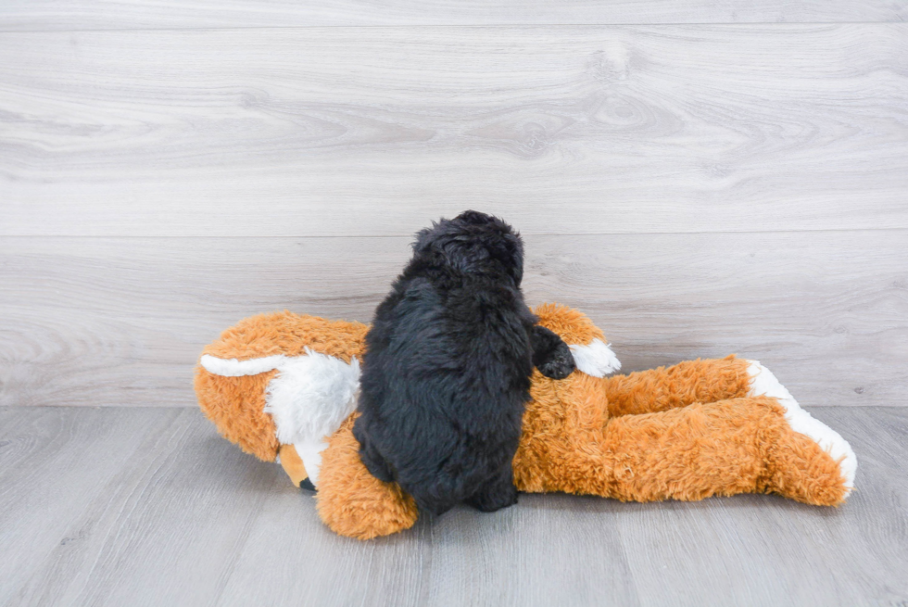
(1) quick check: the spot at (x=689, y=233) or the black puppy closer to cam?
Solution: the black puppy
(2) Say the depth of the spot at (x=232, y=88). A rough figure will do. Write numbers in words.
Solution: eighty-eight centimetres
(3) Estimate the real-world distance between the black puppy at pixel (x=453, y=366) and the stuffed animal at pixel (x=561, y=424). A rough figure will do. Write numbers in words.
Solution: fifteen centimetres
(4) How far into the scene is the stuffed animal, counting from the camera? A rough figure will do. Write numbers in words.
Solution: seventy-nine centimetres
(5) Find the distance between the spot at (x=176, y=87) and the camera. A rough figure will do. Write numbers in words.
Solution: eighty-nine centimetres
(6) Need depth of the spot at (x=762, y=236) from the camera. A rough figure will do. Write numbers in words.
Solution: ninety-one centimetres
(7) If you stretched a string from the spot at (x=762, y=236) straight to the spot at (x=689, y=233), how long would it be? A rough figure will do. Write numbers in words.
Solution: eight centimetres
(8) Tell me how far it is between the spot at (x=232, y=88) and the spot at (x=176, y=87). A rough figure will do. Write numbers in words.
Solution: six centimetres
